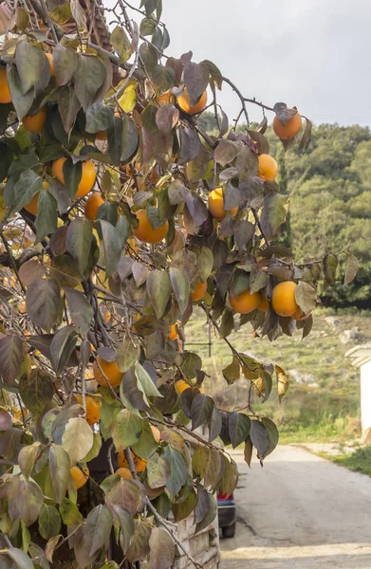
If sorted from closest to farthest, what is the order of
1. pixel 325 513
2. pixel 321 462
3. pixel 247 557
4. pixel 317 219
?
pixel 247 557, pixel 325 513, pixel 321 462, pixel 317 219

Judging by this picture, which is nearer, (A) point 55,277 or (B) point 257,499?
(A) point 55,277

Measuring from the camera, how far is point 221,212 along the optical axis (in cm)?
121

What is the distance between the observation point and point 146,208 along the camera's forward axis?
116 cm

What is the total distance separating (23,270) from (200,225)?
1.09 feet

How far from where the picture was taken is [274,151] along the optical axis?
34.8 m

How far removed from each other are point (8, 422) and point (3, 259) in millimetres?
359

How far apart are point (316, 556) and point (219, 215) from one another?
21.6ft

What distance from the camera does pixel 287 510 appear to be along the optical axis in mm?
9305

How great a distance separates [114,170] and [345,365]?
1072 inches

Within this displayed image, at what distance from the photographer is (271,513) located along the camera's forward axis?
916cm

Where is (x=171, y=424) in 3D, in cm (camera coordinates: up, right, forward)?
(-27, -3, 126)

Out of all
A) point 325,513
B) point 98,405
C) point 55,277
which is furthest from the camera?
point 325,513

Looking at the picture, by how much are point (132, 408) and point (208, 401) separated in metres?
0.32

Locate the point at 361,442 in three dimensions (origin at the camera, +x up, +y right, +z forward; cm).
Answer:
(-401, 448, 1641)

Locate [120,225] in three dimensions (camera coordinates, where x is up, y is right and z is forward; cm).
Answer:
(9, -10, 102)

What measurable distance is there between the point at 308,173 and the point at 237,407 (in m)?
42.4

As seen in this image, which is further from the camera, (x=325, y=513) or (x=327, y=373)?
(x=327, y=373)

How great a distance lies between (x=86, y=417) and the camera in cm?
115

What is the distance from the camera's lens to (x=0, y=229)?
1156 millimetres

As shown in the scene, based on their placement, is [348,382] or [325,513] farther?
[348,382]

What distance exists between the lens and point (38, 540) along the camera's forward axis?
1847mm

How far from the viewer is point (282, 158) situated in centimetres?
3231
